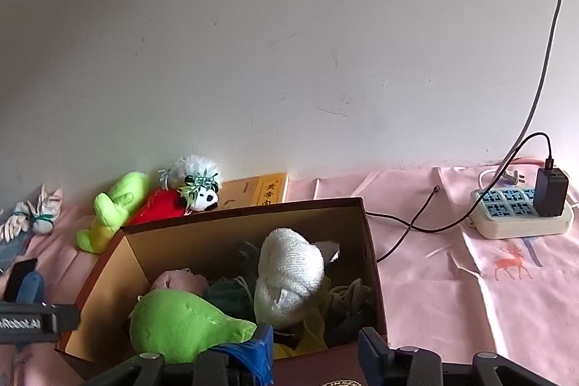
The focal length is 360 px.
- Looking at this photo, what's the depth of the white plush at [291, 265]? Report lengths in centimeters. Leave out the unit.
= 32.3
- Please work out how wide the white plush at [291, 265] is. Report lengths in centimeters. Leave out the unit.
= 6.1
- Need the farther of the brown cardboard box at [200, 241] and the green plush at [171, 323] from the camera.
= brown cardboard box
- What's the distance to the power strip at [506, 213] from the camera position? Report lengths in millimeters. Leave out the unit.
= 476
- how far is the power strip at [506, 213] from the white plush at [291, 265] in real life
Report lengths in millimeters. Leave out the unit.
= 344
